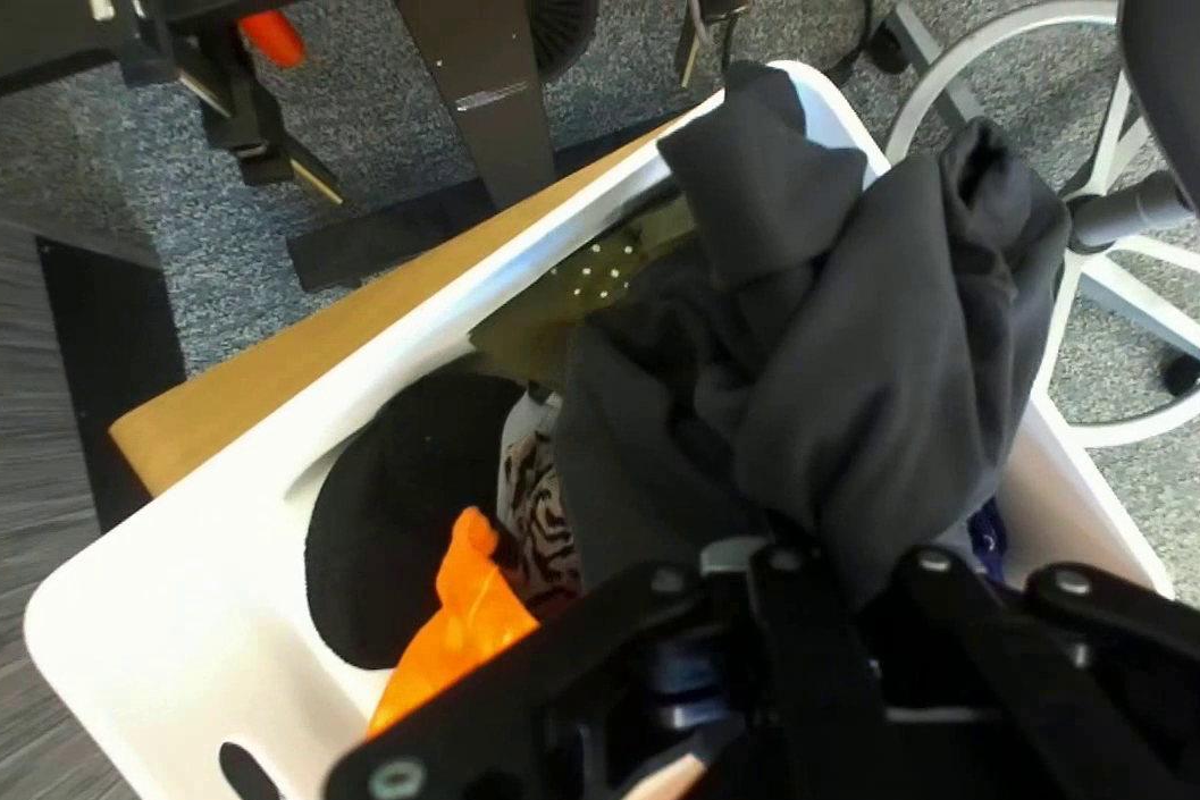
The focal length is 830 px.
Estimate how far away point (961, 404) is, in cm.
13.8
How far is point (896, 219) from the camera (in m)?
0.14
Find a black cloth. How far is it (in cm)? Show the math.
Location: (412, 472)
Edge pixels: (321, 636), (487, 376)
Span in the image = √((487 − 321)² + (636 − 376)²) = 308 px
True span ≈ 16.0 cm
Depth = focal length × true span / span in the image = 830 × 16.0 / 308 = 43.1 cm
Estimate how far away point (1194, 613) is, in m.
0.11
